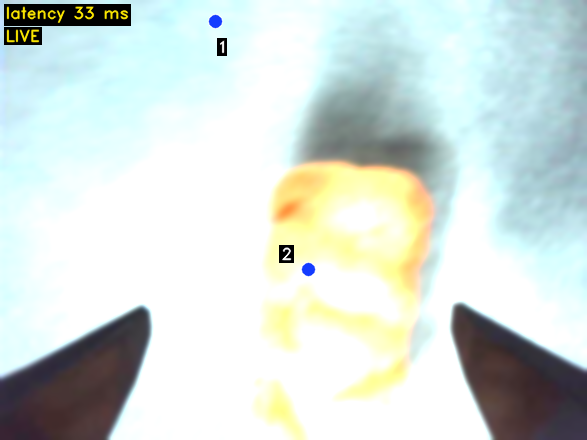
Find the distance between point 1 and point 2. 0.113 m
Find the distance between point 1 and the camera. 0.171 m
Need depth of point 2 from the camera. 0.126 m
